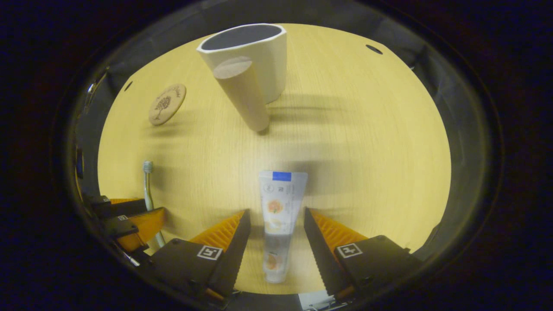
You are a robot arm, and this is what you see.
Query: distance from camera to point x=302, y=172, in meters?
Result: 0.142 meters
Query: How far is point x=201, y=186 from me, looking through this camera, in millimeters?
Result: 143 millimeters
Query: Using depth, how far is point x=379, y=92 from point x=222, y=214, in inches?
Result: 12.2 inches
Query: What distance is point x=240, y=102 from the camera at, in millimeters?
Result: 82 millimeters
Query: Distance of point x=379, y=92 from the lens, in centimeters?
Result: 15.8 centimeters
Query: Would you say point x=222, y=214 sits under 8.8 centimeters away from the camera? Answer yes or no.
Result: no
